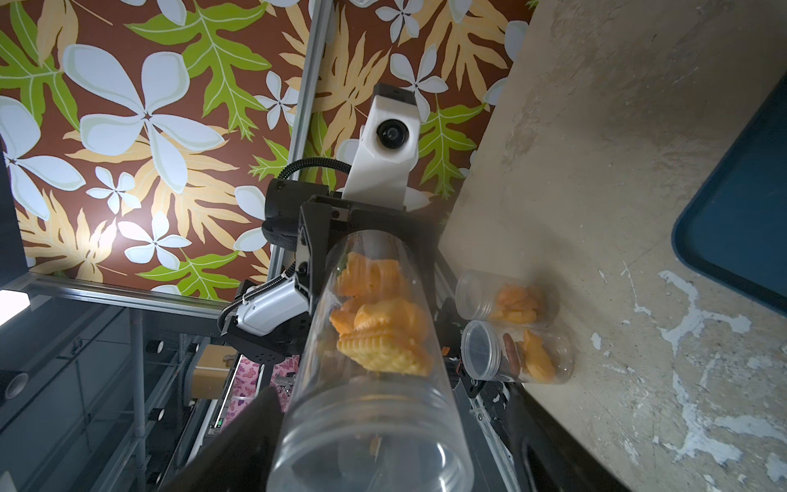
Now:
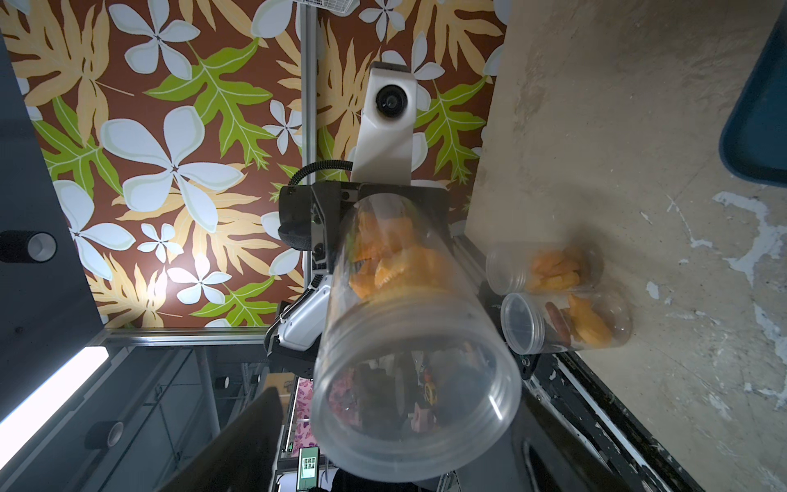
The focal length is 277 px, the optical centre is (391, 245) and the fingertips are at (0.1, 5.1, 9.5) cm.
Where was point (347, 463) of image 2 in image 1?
out of view
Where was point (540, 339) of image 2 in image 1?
[494, 368]
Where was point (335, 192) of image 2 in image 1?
[325, 216]
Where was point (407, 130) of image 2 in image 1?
[406, 162]
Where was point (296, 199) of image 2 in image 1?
[284, 196]
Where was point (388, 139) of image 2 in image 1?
[385, 171]
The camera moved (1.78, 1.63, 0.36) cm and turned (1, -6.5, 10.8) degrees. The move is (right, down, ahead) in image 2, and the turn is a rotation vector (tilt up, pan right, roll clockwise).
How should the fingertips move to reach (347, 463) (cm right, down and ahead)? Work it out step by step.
Same point in image 1: out of view, so can't triangulate
Depth by eye ≈ 8.3 cm
Right of the camera ≈ -1.3 cm
Down from the camera ≈ 6.1 cm
Offset = (right, down, depth) − fingertips = (-1.3, 6.1, 8.3) − (0.1, 5.1, 9.5) = (-1.4, 1.0, -1.2) cm
Between the fingers? yes
